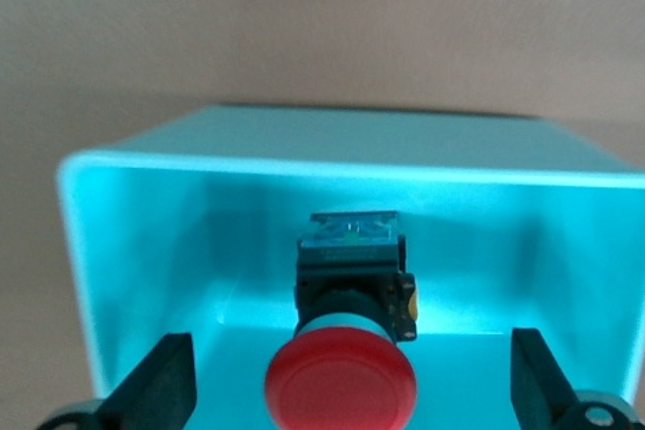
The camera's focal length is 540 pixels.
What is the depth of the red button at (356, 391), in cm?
13.3
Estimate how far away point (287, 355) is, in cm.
13.0
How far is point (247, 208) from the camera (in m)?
0.204
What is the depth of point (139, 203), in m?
0.153
